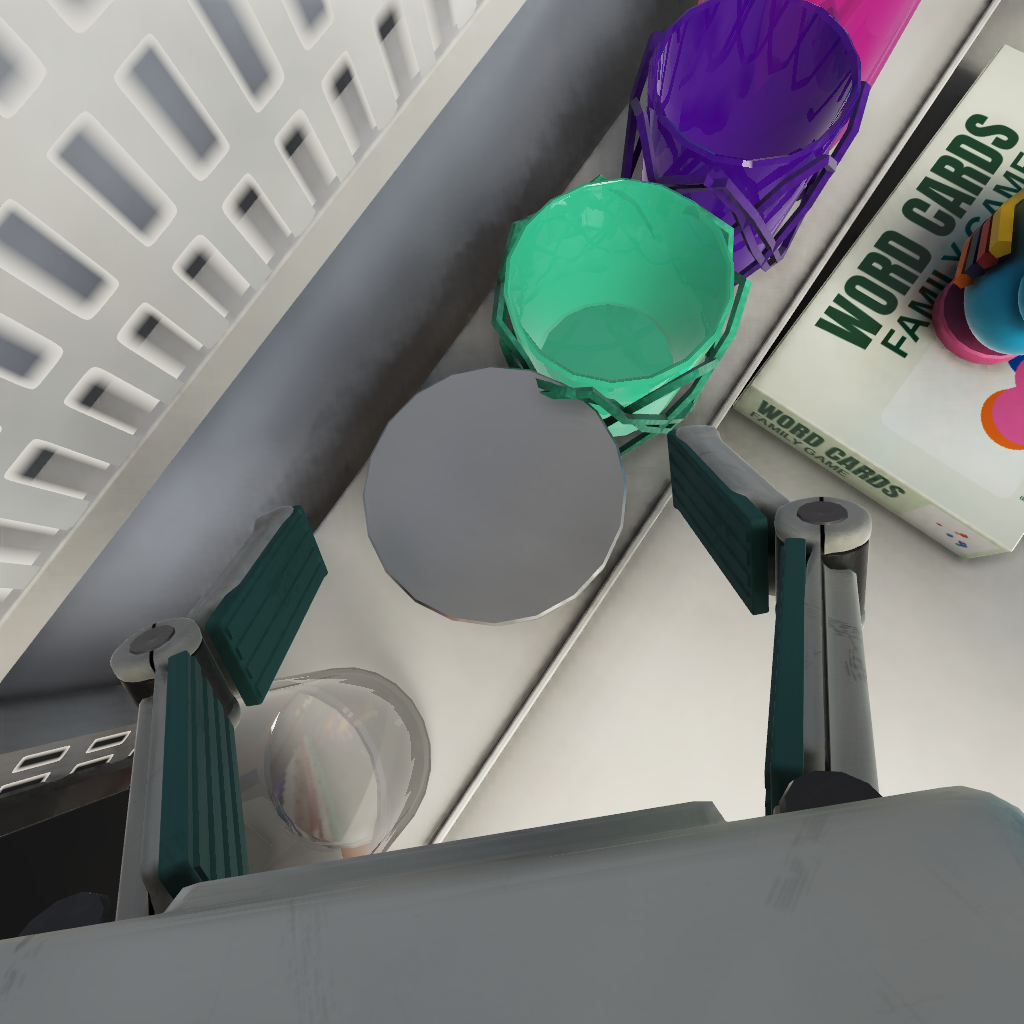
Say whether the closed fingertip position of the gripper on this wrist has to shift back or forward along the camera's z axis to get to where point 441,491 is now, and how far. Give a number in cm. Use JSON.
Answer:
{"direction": "forward", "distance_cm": 3.8}

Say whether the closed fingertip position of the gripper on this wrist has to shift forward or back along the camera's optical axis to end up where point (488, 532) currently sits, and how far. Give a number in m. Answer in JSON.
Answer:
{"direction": "forward", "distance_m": 0.034}

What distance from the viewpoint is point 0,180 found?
3.94 inches

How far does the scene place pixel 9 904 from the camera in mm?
165

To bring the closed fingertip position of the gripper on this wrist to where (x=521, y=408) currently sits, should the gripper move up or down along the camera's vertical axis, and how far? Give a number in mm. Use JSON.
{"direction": "up", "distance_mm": 39}

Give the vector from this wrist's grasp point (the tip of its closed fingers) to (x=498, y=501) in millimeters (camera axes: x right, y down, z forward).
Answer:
(2, -6, 36)

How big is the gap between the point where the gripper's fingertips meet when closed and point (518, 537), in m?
0.035

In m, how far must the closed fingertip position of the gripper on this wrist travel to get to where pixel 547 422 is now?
0.055

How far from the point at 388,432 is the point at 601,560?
8.7 cm

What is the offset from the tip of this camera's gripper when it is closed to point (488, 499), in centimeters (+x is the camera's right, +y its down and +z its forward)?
(-0.2, -0.7, 3.6)

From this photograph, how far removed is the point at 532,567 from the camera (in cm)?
20.3

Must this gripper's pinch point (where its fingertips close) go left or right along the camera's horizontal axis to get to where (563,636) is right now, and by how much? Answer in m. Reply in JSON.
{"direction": "right", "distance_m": 0.029}

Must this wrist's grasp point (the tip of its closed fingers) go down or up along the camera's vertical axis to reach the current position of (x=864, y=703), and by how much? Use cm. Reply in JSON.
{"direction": "down", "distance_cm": 2.4}

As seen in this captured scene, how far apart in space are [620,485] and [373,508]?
0.280ft

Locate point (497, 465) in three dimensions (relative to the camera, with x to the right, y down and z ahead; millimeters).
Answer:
(-5, -16, 211)

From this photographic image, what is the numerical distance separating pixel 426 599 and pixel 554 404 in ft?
0.264

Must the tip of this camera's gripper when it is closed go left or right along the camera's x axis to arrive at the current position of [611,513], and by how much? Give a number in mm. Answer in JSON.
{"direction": "right", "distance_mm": 40}

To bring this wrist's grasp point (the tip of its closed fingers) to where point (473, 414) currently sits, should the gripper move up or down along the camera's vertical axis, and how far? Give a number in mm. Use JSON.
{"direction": "up", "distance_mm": 37}

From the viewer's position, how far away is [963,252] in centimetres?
25.3

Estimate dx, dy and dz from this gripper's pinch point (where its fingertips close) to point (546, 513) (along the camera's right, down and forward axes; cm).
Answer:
(1.8, -0.2, 3.4)
